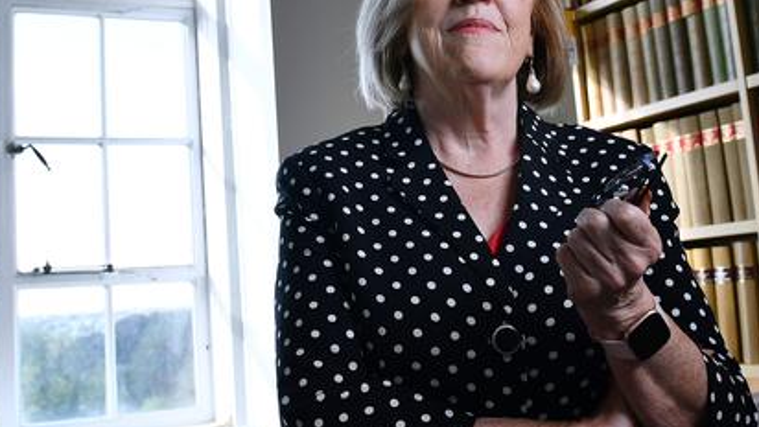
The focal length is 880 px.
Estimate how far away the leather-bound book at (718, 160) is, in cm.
205.3
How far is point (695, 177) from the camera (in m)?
2.10
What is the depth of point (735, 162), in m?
2.00
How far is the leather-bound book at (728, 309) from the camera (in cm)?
203.7
